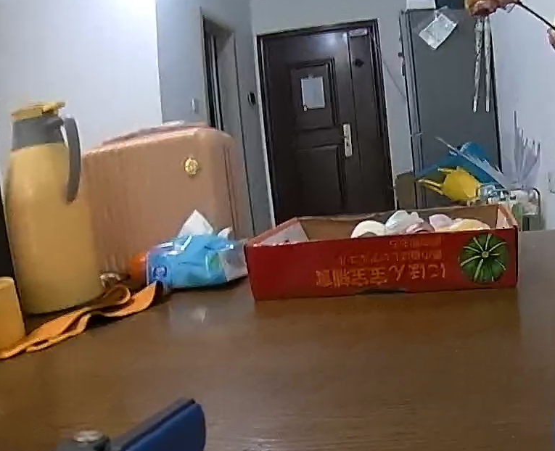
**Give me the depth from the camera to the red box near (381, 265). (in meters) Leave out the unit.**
0.61

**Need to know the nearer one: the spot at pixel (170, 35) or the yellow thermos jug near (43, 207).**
yellow thermos jug near (43, 207)

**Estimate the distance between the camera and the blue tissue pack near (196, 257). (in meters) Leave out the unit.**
0.77

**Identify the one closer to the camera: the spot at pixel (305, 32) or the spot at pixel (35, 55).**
spot at pixel (35, 55)

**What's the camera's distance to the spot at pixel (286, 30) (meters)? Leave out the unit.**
5.04

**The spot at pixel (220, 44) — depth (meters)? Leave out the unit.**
4.41

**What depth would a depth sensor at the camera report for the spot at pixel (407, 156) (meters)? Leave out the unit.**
4.96

